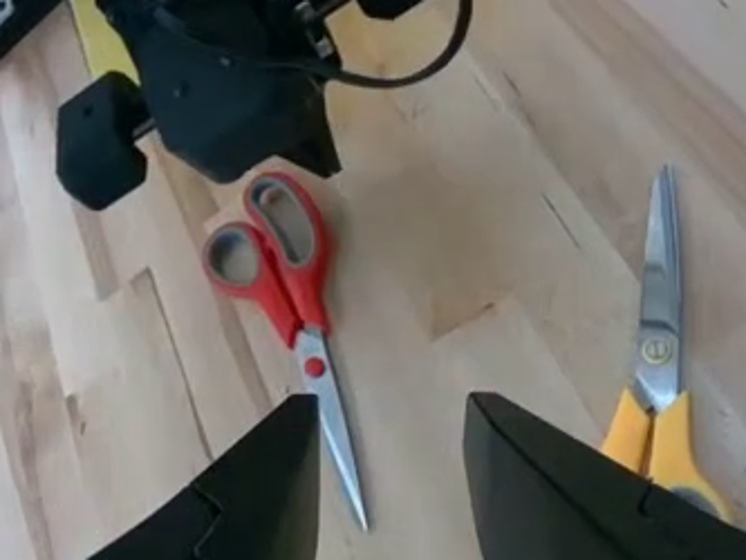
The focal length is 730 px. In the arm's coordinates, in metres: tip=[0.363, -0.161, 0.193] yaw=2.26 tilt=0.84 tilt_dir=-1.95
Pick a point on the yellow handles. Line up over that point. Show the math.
Yellow handles: at (655, 458)
Spot straight below the gripper: (611, 512)
Error right in the image: about 0.019 m
Error up in the image: about 0.018 m
Image right, in the arm's axes = (cos(yaw), sin(yaw)) = (cos(2.26), sin(2.26)) = (-0.636, 0.772)
Image up, in the arm's axes = (-sin(yaw), cos(yaw)) = (-0.772, -0.636)
Move = error right * image right + error up * image up = 0.019 * (-0.636, 0.772) + 0.018 * (-0.772, -0.636) = (-0.026, 0.003) m
Target = tip + move = (0.363, -0.161) + (-0.026, 0.003) = (0.337, -0.158) m
Length of the move = sqrt((-0.026)^2 + 0.003^2) = 0.026 m
Lined up before the move (within 0.02 m)? 0.026 >= 0.02, so no
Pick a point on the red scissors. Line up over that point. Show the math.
Red scissors: at (290, 276)
Spot straight below the gripper: (611, 512)
Error right in the image: about -0.141 m
Error up in the image: about 0.121 m
Image right, in the arm's axes = (cos(yaw), sin(yaw)) = (cos(2.26), sin(2.26)) = (-0.636, 0.772)
Image up, in the arm's axes = (-sin(yaw), cos(yaw)) = (-0.772, -0.636)
Move = error right * image right + error up * image up = -0.141 * (-0.636, 0.772) + 0.121 * (-0.772, -0.636) = (-0.004, -0.186) m
Target = tip + move = (0.363, -0.161) + (-0.004, -0.186) = (0.359, -0.347) m
Length of the move = sqrt((-0.004)^2 + (-0.186)^2) = 0.186 m
Lined up before the move (within 0.02 m)? 0.186 >= 0.02, so no
